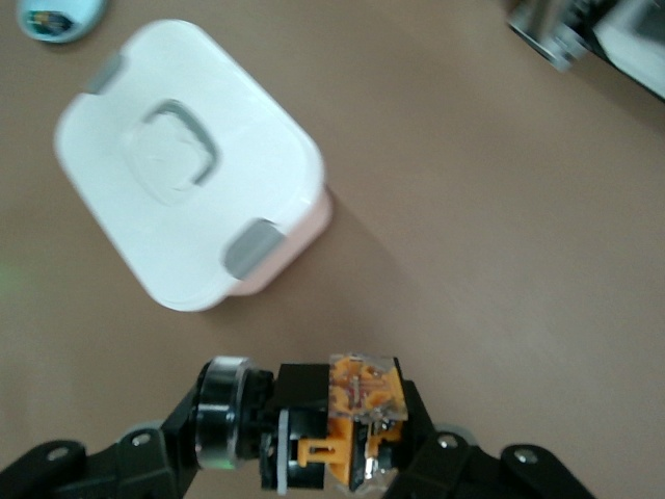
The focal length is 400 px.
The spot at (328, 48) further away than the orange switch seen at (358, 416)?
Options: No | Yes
Yes

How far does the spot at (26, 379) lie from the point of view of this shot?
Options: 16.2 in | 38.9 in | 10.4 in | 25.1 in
25.1 in

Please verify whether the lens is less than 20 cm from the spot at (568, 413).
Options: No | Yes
No

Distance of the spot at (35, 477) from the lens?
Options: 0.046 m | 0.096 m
0.096 m

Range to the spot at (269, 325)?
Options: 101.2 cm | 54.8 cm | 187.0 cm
54.8 cm

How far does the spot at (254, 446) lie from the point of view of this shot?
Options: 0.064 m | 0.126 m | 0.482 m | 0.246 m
0.126 m

